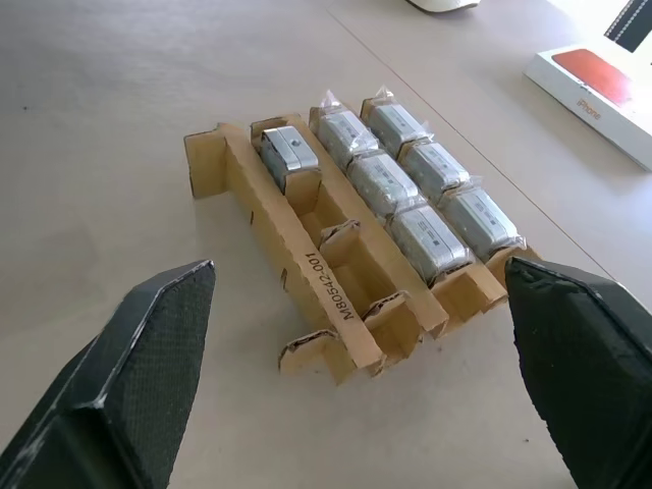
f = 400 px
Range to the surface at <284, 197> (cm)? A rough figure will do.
About 25 centimetres from the camera.
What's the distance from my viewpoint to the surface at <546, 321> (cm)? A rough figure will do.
It's 8 centimetres away.
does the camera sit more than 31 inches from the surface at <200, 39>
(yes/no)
no
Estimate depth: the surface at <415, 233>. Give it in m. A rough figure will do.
Approximately 0.23 metres.
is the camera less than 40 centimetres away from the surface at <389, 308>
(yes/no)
yes
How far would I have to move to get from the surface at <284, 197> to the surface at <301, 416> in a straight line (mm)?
I get 125 millimetres.
